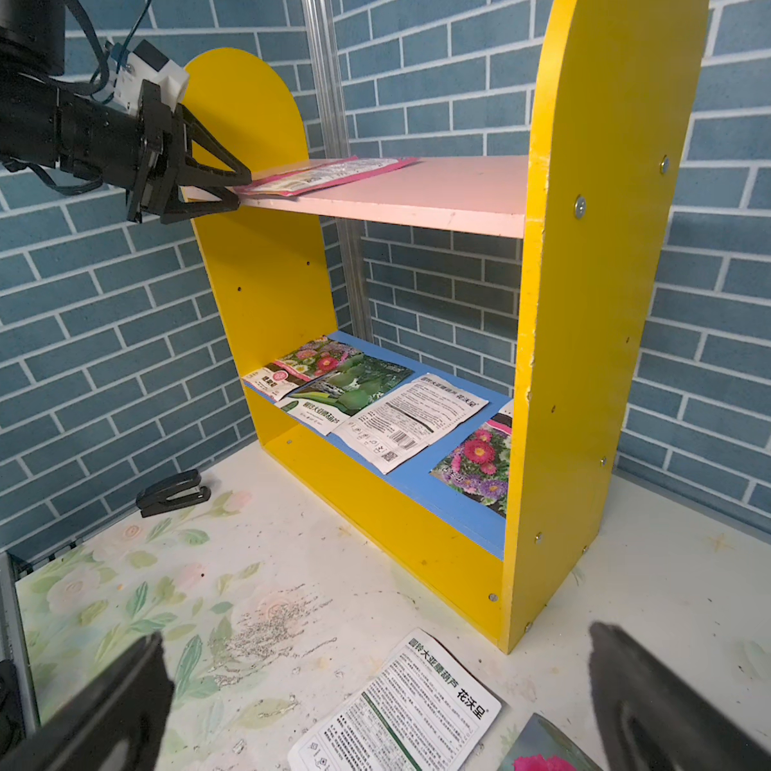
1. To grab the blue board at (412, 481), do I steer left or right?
right
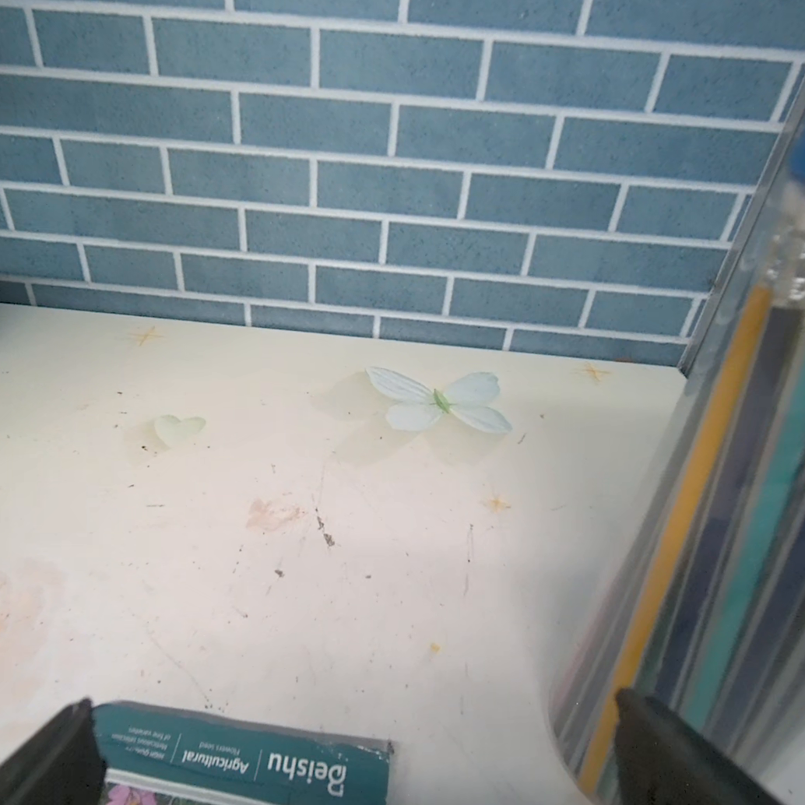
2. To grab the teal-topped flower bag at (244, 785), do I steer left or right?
left
